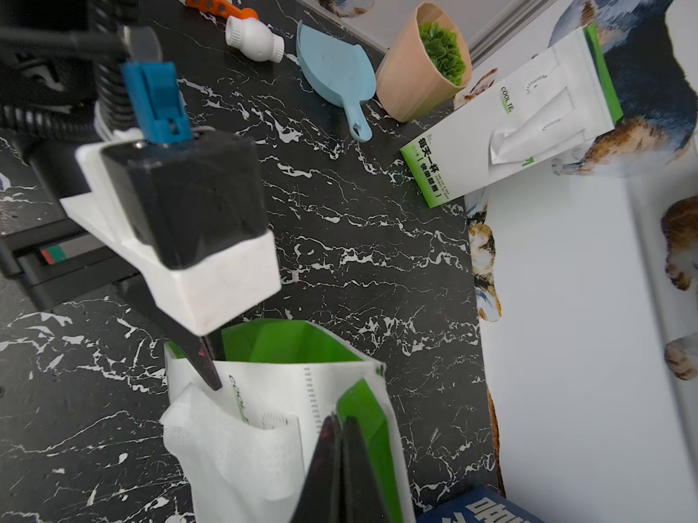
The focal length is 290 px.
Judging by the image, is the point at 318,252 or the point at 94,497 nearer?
the point at 94,497

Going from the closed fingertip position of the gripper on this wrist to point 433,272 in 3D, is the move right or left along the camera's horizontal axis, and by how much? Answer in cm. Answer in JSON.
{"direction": "right", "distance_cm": 15.3}

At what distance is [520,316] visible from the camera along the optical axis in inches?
21.60

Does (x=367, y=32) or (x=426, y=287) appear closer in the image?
(x=426, y=287)

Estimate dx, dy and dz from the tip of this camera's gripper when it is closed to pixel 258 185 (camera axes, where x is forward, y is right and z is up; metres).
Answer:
(-0.014, -0.024, 0.071)

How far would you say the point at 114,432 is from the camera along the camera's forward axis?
0.254 meters

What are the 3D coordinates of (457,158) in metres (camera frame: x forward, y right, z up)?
(0.471, 0.173, 0.153)

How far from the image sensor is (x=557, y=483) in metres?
0.479

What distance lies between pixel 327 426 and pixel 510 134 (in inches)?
17.51

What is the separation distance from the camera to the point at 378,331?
0.434 metres

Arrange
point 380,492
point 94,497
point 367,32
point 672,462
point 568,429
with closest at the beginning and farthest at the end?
1. point 380,492
2. point 94,497
3. point 672,462
4. point 568,429
5. point 367,32

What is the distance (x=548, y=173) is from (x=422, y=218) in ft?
0.775

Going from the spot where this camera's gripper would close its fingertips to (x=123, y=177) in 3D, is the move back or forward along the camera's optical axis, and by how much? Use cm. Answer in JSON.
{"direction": "back", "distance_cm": 2.9}

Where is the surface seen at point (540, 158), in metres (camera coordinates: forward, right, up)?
(0.411, 0.265, 0.133)

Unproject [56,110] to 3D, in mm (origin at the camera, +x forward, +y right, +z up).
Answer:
(117, -119, 57)

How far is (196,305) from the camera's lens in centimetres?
7.6

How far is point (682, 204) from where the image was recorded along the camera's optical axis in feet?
1.306

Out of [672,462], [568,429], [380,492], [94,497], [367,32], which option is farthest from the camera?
[367,32]

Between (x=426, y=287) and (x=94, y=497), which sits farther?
(x=426, y=287)

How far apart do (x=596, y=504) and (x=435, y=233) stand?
1.486 ft

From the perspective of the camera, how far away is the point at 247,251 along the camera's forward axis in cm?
8.3

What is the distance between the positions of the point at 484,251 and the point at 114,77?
643 mm

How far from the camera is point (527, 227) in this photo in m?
0.553

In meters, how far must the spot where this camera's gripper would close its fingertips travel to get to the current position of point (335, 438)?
0.012

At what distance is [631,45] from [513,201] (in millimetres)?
257

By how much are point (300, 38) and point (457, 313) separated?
499 mm

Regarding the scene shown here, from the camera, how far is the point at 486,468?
0.512 meters
